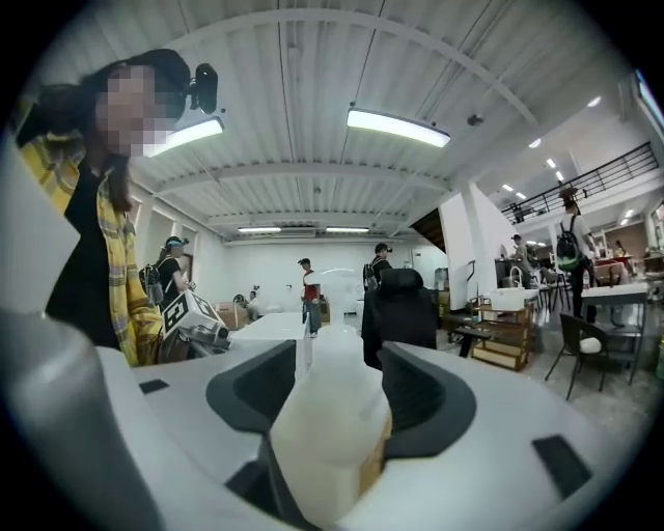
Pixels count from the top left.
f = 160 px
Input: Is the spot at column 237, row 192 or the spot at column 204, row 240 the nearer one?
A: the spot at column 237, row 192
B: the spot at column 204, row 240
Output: A
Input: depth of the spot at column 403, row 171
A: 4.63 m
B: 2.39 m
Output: B
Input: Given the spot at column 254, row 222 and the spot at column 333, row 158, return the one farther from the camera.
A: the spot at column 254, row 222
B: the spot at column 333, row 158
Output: A
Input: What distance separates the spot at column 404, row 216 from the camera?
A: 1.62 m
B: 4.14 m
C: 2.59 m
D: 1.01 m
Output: B
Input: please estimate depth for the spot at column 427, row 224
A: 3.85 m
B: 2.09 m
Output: A
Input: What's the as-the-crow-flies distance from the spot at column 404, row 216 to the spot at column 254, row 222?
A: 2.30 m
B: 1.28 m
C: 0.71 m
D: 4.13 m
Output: D
